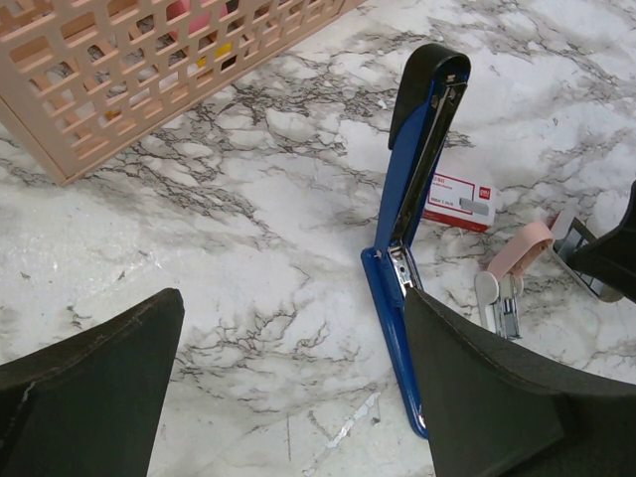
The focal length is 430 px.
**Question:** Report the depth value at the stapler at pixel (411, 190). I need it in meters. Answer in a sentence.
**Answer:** Measured from the camera, the stapler at pixel (411, 190) is 0.268 meters away.

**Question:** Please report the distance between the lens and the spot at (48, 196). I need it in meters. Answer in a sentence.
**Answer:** The z-distance from the camera to the spot at (48, 196) is 0.273 meters.

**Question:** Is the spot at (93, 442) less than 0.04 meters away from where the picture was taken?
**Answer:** No.

